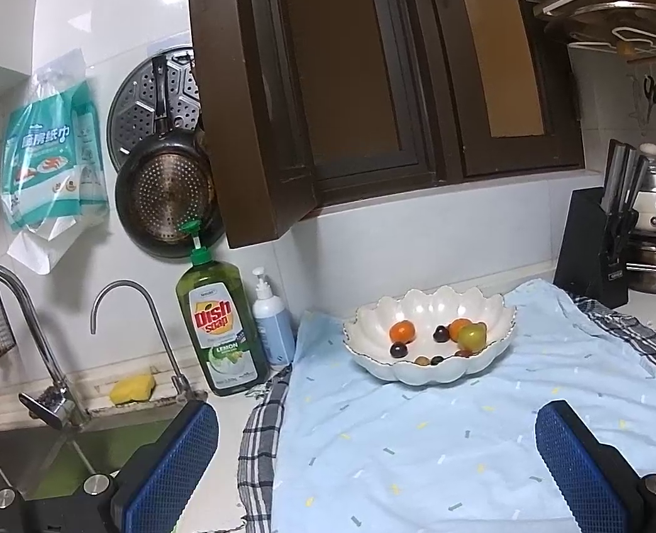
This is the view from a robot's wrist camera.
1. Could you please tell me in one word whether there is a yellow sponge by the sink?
Yes
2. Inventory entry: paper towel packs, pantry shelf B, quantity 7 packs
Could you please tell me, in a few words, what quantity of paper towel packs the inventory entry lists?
7 packs
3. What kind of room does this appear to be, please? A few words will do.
A home kitchen
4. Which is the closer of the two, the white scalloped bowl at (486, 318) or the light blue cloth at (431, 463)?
The light blue cloth, I think.
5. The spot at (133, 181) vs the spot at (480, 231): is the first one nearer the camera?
Yep.
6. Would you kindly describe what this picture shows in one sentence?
A gripper reaches over a kitchen counter with a scalloped bowl of small fruits, soap bottles, a sink, a knife block and hanging pans.
